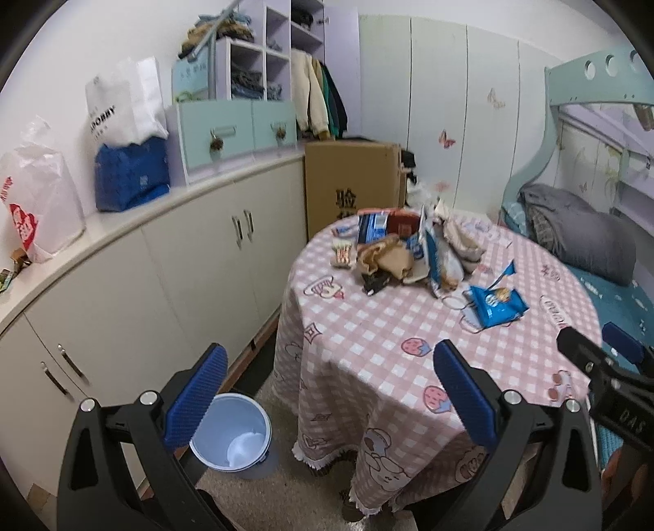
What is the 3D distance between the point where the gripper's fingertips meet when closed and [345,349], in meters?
0.13

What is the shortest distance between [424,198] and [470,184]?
42.6 centimetres

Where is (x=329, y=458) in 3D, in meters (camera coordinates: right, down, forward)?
(0.001, 0.374, 0.406)

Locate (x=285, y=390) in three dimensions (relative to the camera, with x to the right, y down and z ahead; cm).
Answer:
(-10.6, 29.2, 57.0)

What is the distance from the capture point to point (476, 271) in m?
0.37

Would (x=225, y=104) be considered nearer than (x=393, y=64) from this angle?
Yes

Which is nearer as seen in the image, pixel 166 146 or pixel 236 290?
pixel 166 146

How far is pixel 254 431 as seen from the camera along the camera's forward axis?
0.73m

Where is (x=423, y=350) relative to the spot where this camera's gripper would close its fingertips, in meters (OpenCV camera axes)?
(0.101, 0.047, 0.114)

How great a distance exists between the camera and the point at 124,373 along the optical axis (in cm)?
46.8

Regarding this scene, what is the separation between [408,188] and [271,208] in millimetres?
942

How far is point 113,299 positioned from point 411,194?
5.335ft

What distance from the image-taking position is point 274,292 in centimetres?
121.4

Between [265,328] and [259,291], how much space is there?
214 millimetres

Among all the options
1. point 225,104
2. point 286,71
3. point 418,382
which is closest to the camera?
point 418,382

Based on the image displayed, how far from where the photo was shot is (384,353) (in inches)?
9.61

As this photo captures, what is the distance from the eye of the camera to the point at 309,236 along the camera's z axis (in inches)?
55.18

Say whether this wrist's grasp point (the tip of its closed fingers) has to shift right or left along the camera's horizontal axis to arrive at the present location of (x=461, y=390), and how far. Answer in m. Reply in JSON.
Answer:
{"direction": "right", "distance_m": 0.052}

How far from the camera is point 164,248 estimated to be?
1.900ft

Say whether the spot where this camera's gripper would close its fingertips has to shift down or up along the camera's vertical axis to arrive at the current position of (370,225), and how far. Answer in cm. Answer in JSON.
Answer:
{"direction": "up", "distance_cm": 11.7}

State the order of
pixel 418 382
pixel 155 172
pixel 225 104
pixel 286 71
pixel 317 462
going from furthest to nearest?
pixel 286 71 → pixel 225 104 → pixel 155 172 → pixel 317 462 → pixel 418 382

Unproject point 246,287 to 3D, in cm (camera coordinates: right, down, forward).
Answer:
(-33.4, 6.1, 98.9)

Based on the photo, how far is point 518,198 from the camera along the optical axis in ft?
4.49

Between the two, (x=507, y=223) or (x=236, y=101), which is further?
(x=507, y=223)

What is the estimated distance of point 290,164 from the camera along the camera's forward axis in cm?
110.0

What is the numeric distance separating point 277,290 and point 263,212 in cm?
41.7

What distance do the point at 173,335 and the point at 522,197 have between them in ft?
6.80
